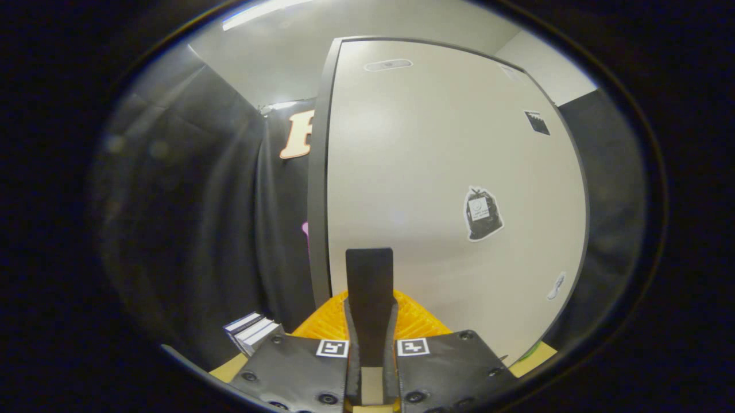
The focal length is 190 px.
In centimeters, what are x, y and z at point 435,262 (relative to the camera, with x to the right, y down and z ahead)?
(5.2, 4.6, 14.5)

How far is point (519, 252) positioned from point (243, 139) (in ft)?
3.616

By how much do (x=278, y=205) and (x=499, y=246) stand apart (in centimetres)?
82.2

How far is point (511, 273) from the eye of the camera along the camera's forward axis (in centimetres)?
13.9

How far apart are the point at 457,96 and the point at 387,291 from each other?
22.8 cm

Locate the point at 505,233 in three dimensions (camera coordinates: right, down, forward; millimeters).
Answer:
(123, 21, 142)

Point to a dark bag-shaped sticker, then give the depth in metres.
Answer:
[483, 214], 0.144 metres

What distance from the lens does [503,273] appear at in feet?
0.459

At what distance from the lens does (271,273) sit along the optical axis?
28.01 inches

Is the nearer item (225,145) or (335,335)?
(335,335)

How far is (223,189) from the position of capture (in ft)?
2.066

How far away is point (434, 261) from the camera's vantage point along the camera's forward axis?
14.5 cm

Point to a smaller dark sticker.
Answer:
[537, 122]

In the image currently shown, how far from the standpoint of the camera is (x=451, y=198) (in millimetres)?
148

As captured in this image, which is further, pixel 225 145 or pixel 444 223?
pixel 225 145

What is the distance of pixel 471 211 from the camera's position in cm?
14.5

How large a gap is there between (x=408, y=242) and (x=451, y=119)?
0.465 ft

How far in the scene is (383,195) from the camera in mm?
152

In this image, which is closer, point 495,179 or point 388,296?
point 388,296

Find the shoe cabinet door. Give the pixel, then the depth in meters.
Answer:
[448,189], 0.148 meters
